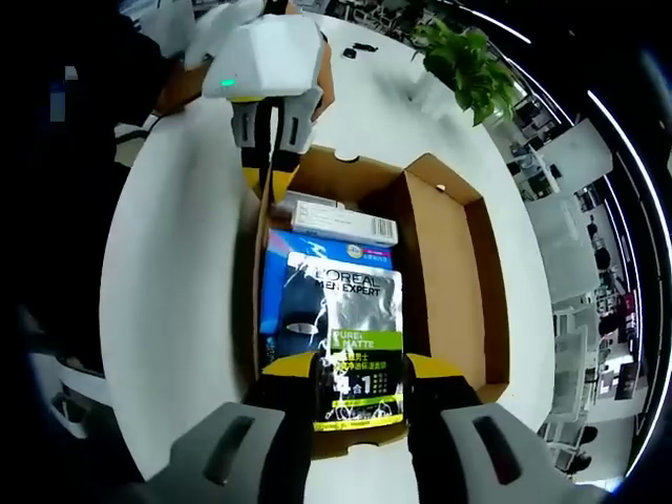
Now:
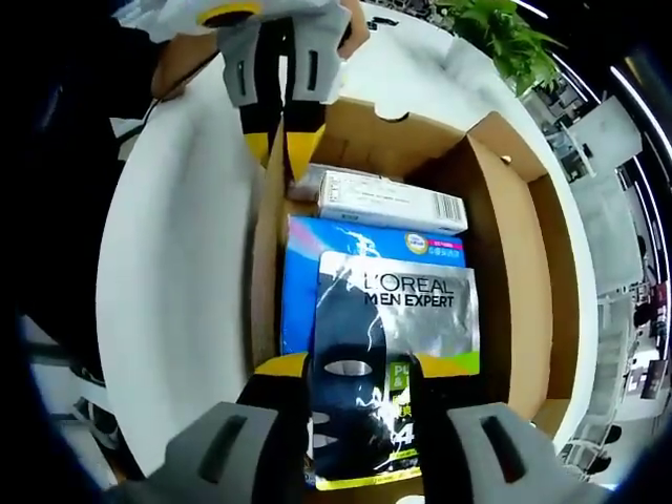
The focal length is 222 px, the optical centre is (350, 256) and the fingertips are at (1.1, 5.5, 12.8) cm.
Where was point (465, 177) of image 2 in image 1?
[400, 204]
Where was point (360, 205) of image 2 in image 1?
[319, 225]
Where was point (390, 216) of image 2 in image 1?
[337, 233]
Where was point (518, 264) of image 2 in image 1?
[439, 272]
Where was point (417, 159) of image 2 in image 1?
[366, 188]
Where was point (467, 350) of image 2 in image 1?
[391, 329]
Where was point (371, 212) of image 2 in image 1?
[325, 230]
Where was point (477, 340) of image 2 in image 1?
[400, 323]
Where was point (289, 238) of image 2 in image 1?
[268, 243]
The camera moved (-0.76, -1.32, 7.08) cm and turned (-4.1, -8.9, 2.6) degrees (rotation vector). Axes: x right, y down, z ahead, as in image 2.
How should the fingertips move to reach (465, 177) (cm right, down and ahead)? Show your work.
Match in image 1: (400, 204)
Lens distortion: too large to triangulate
Estimated depth ~ 17.0 cm
Right of the camera ~ 10.3 cm
Down from the camera ~ -7.0 cm
Offset = (right, down, depth) - fingertips = (10.3, -7.0, 17.0) - (1.1, 5.5, 12.8) = (9.2, -12.5, 4.2) cm
Is that point where the fingertips would close? no
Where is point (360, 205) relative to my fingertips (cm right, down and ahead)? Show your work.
Match in image 1: (319, 225)
Lens distortion: too large to triangulate
Estimated depth ~ 14.3 cm
Right of the camera = (x - centre x) * depth / focal length = (360 - 350) * 14.3 / 222 = 0.6 cm
Down from the camera = (y - centre y) * depth / focal length = (205 - 256) * 14.3 / 222 = -3.3 cm
Offset = (right, down, depth) - fingertips = (0.6, -3.3, 14.3) - (1.1, 5.5, 12.8) = (-0.5, -8.8, 1.5) cm
Is that point where the fingertips would close? no
